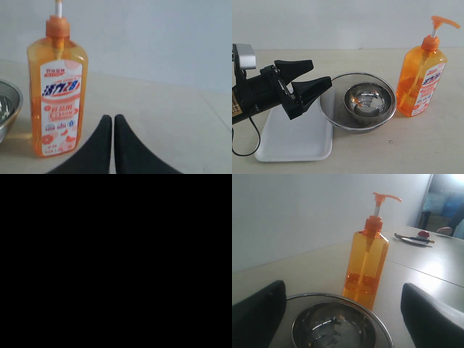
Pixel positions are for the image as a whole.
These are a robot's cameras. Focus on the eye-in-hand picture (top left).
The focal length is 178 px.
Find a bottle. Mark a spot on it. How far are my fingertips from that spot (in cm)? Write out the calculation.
Where the fingertips would meet: pixel (114, 127), depth ~ 12.0 cm
Bottle: pixel (58, 101), depth ~ 29.5 cm
Forward = object depth - fingertip depth = 29.5 - 12.0 = 17.5 cm
Right of the fingertips ~ -9.3 cm
Down from the fingertips ~ 0.4 cm
Distance = sqrt(forward**2 + right**2 + down**2) = sqrt(17.5**2 + (-9.3)**2 + 0.4**2) = 19.8 cm
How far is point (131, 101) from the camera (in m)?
0.559
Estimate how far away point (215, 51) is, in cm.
65.8
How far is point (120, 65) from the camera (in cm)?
67.8
